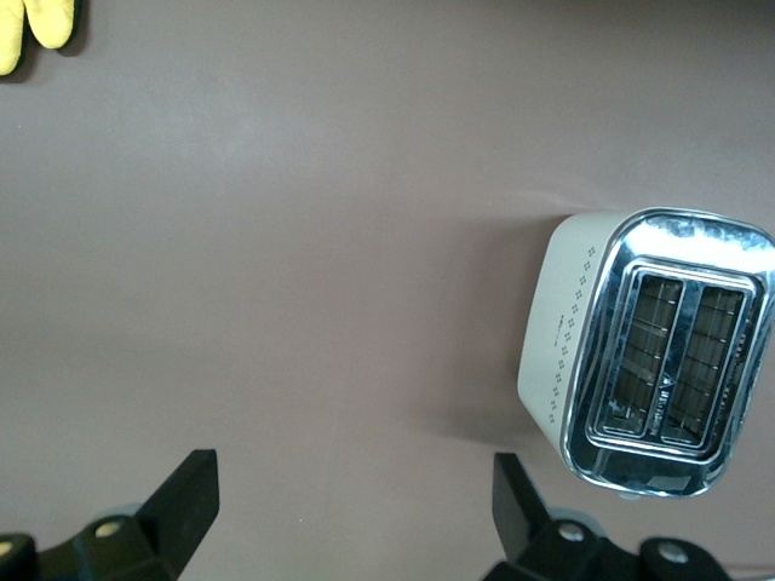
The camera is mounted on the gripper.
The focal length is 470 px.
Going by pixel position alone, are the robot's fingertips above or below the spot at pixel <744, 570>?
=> above
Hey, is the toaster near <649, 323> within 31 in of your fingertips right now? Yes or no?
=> yes
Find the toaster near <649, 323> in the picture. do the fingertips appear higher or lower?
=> lower
